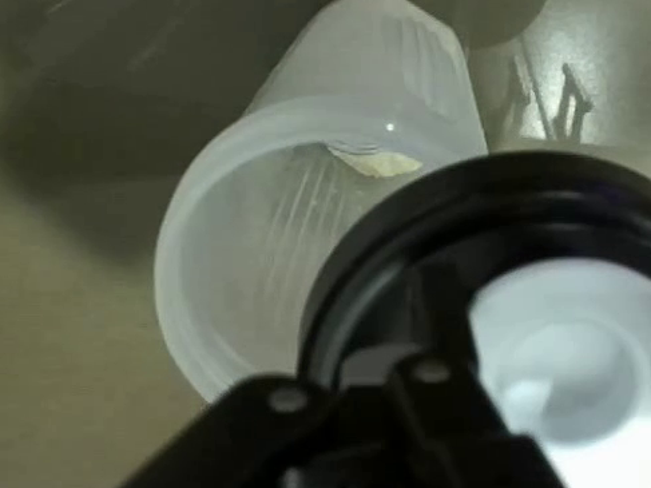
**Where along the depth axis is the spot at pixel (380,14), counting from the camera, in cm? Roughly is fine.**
35 centimetres

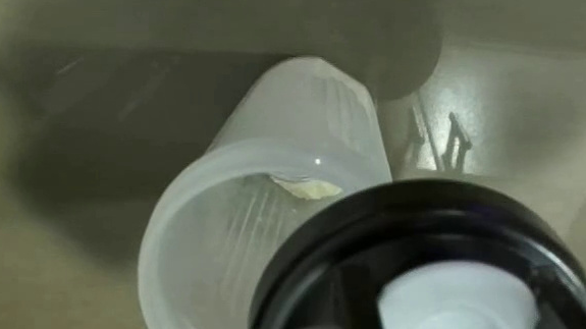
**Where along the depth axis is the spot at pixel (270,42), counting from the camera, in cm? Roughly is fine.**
39 centimetres

